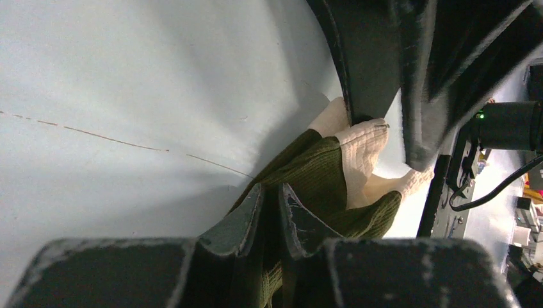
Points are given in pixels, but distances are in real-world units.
[INFO] Euclidean distance the spot at <170, 217> to the spot at <315, 64>: 5.0 inches
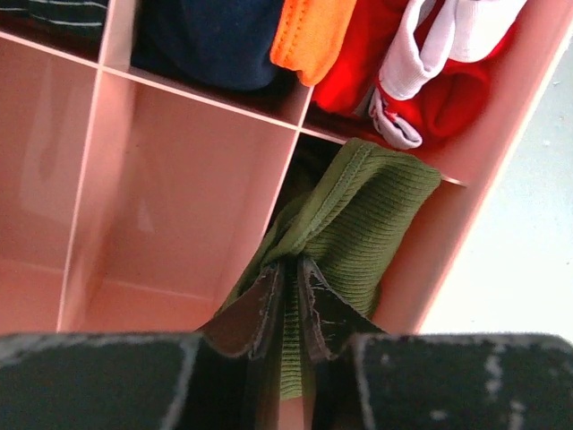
[INFO] Euclidean distance the spot at <196, 90> to the spot at <422, 167>: 3.1 inches
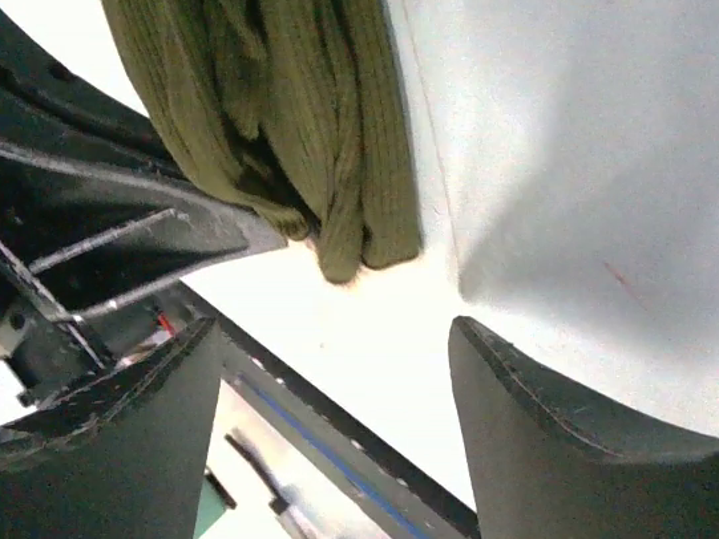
[INFO] Euclidean distance the spot at <160, 121> to the spot at <330, 309>: 4.4 inches
